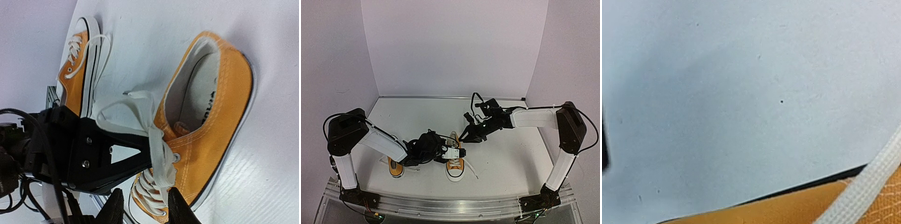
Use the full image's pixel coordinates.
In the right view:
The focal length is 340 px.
the spot at pixel (872, 52) depth from viewpoint:
14 cm.
the spot at pixel (750, 127) depth from viewpoint:
18 cm.
depth at the spot at pixel (679, 39):
25 cm.
the spot at pixel (693, 161) compared to the spot at pixel (606, 18), nearer:
The spot at pixel (693, 161).
depth of the spot at pixel (813, 25):
17 cm.
